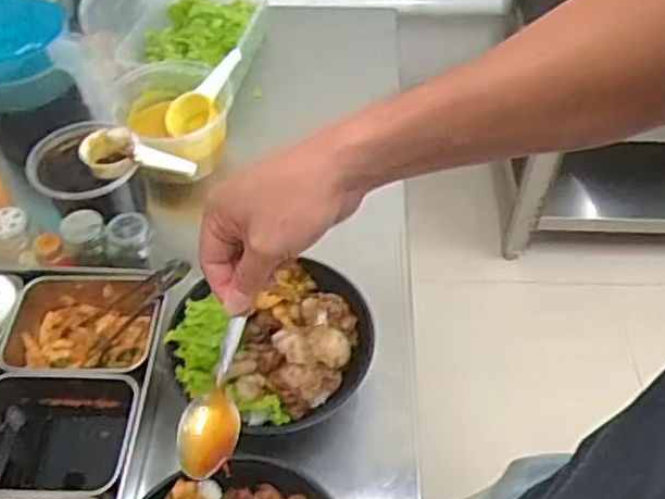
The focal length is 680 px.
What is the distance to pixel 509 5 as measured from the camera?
175.4cm

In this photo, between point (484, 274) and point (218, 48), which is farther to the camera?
point (484, 274)

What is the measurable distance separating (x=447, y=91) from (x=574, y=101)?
7.5cm

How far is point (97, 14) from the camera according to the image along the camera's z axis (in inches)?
34.18

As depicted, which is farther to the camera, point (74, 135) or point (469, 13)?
point (469, 13)

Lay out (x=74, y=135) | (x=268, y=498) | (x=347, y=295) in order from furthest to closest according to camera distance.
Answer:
(x=74, y=135) > (x=347, y=295) > (x=268, y=498)

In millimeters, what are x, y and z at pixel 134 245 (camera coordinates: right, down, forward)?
(-185, -4, 636)

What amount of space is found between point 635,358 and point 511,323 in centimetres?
35.9

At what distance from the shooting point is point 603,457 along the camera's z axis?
0.982 ft

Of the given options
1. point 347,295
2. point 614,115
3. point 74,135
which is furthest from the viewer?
point 74,135

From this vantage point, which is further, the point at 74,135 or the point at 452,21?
the point at 452,21

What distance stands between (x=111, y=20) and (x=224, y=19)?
14.6 cm

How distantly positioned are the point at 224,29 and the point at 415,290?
90.6 centimetres

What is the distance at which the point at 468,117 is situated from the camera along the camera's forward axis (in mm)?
401

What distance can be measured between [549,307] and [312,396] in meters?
1.277

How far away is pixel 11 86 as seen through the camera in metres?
0.747

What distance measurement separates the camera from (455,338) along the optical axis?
1748 millimetres

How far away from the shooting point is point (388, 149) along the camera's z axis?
40.5 centimetres

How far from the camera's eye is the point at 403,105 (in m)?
0.394

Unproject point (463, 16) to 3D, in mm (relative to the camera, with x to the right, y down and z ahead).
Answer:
(334, -593, 1720)

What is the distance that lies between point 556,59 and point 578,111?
0.035 m

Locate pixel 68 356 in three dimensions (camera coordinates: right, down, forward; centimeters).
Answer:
(-24.6, 9.9, 63.9)

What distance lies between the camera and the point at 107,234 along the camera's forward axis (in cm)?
63.3
